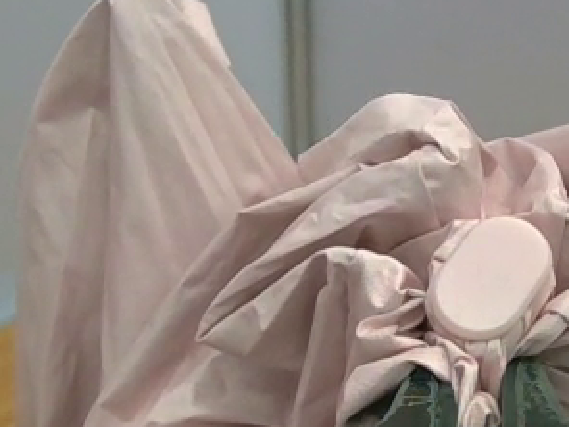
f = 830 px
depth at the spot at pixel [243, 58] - 99.4 cm.
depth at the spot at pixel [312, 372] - 14.6 cm.
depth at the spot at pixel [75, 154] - 21.4 cm.
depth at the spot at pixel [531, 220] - 13.7 cm.
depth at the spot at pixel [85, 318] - 20.8 cm.
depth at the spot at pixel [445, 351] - 12.5 cm.
